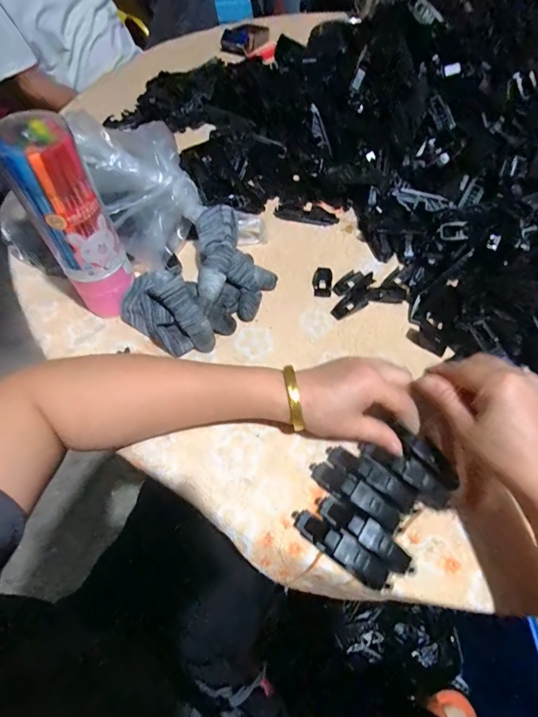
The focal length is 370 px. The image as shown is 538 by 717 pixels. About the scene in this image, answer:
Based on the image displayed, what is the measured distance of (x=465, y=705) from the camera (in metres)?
0.569

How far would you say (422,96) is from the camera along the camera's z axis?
0.487m

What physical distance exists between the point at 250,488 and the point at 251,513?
19 millimetres

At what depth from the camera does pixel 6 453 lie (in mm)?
239

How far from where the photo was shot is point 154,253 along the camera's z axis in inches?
16.34

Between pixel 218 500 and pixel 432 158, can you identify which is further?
pixel 432 158

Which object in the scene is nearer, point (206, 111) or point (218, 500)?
point (218, 500)

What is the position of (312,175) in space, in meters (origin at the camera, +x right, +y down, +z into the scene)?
(0.058, -0.244, 0.494)

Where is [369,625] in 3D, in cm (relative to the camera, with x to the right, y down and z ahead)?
(21.4, 56.6, 78.6)

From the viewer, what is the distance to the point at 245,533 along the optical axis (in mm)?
292

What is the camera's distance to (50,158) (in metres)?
0.255

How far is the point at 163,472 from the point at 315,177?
410 mm

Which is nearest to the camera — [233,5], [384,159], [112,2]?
[384,159]

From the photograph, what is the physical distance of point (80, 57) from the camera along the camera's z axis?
103.2cm

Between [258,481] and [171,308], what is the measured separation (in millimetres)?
178

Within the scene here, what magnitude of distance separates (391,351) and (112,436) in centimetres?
27.5

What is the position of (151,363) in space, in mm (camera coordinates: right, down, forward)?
(-98, 4, 308)

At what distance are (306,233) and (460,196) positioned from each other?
199mm

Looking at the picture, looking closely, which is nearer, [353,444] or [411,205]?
[353,444]

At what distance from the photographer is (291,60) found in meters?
0.531

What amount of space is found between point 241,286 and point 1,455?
25.2 cm

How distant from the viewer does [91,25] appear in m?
1.035

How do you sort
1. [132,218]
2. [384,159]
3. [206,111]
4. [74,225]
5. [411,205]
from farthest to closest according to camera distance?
[206,111] > [384,159] > [411,205] > [132,218] > [74,225]
